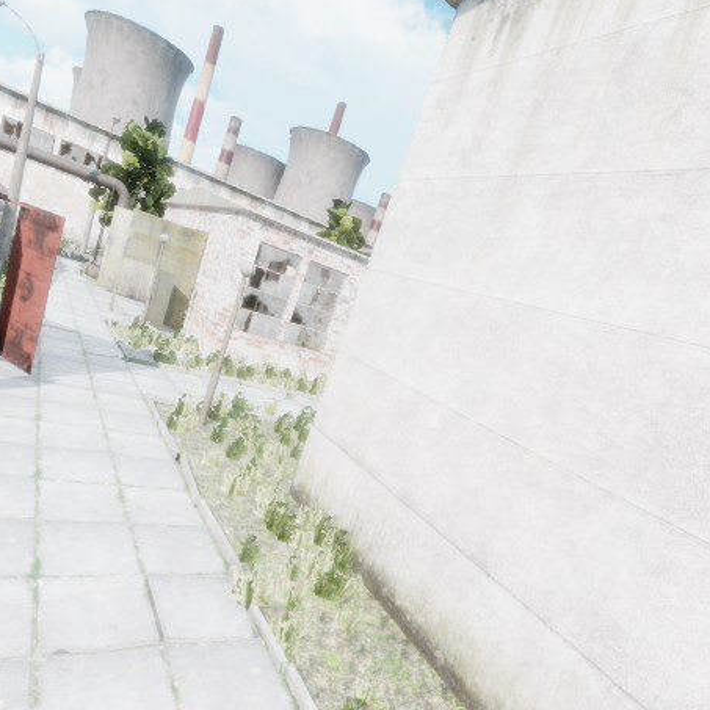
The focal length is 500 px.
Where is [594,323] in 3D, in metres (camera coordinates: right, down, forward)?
(2.18, -0.26, 4.80)

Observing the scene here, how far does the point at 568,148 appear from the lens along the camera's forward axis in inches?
218

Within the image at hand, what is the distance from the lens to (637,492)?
13.6 ft

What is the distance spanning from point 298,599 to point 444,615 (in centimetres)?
161

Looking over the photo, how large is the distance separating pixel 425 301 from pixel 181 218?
65.5ft

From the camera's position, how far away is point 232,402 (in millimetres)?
12078

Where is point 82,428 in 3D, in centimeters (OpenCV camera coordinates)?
(-450, 123, 789)

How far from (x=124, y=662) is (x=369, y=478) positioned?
370 cm

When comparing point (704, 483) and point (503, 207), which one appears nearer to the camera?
point (704, 483)

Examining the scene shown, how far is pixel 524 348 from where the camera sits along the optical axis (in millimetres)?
5335

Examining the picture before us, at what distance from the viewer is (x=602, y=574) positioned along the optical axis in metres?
4.16

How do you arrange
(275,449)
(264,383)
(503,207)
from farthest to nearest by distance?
(264,383), (275,449), (503,207)

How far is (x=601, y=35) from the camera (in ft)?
18.2

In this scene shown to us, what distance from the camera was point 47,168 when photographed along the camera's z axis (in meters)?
41.0

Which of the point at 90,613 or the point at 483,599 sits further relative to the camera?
the point at 483,599

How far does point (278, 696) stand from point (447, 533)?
2.41m

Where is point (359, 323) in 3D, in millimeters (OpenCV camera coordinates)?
(44, -450, 7815)

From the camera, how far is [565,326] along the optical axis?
5030mm

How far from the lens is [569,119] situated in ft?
18.4

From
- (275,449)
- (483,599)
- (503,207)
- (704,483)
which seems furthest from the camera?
(275,449)

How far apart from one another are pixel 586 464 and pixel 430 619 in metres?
2.48

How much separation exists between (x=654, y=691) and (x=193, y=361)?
42.8ft

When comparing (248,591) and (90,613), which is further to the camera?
(248,591)
